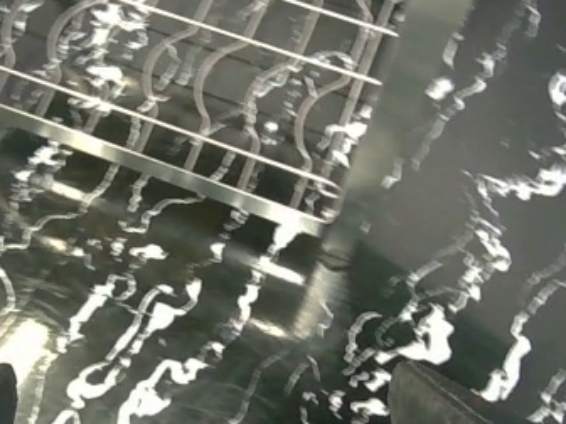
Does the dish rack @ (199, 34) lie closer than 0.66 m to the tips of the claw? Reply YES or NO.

YES.

